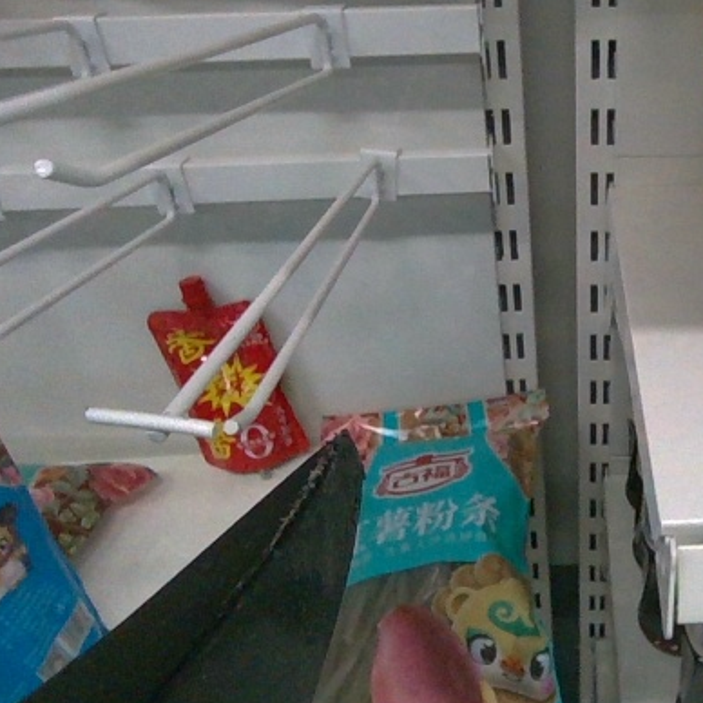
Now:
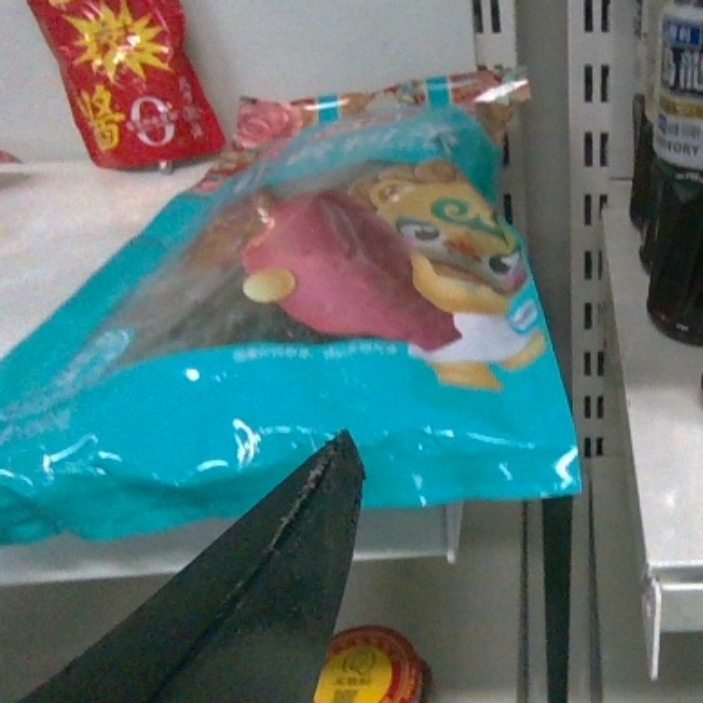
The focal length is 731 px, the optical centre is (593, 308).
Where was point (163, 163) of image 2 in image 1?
[264, 470]
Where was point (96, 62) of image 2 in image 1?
[215, 401]
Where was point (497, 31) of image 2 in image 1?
[521, 357]
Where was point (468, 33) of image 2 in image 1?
[503, 366]
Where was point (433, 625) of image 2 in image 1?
out of view
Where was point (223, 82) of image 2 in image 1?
[309, 400]
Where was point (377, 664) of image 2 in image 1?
out of view
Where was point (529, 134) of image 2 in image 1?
[550, 422]
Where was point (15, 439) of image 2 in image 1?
out of view
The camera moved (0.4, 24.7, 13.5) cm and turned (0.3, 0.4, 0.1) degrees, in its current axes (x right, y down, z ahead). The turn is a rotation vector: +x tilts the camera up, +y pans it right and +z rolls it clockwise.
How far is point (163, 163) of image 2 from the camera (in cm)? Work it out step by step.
In image 1: (264, 470)
Lens distortion: small
With the camera's turn undone = (264, 470) rotated by (-0.3, -0.4, -0.1) degrees = (258, 475)
Parallax in y = 475 − 163 = 312 px
Pixels from centre = 475 − 308 = 167 px
Depth = (focal length × move down − pixels from centre × move ahead) ÷ parallax = (731 × 24.7 − 167 × 13.5) ÷ 312 = (18055.7 − 2254.5) ÷ 312 = 15801.2 ÷ 312 = 50.6 cm
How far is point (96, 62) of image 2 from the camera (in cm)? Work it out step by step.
In image 1: (215, 401)
Lens distortion: too large to triangulate
Depth by eye ≈ 47.7 cm
